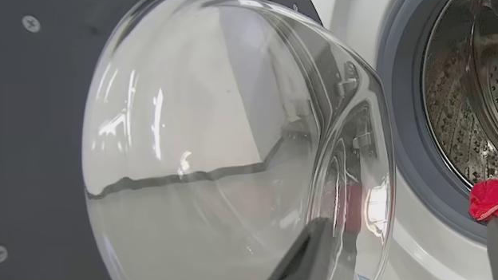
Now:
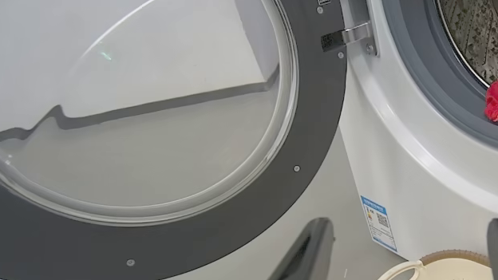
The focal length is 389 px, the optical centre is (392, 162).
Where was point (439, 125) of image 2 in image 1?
[429, 220]
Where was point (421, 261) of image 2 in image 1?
out of view
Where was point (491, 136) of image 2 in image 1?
[475, 232]
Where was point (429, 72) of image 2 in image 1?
[420, 173]
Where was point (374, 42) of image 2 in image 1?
[374, 147]
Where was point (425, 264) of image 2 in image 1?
out of view
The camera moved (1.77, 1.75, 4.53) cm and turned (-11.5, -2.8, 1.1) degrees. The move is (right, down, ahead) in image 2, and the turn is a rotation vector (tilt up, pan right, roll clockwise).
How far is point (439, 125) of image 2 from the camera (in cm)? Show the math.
In image 1: (429, 220)
Lens distortion: small
Without the rotation = (429, 220) rotated by (11.5, 2.8, -1.1) degrees = (448, 141)
Shift in y = 141 - 125 = 16 px
Pixels from centre = 141 - 162 = -21 px
Depth = (focal length * move down - pixels from centre * move ahead) / shift = (389 * 1.75 - (-21) * 4.53) / 16 = (680.75 - (-95.13)) / 16 = 775.88 / 16 = 48.5 cm
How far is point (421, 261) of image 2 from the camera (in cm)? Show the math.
In image 1: out of view, so can't triangulate
Depth by eye ≈ 52.1 cm
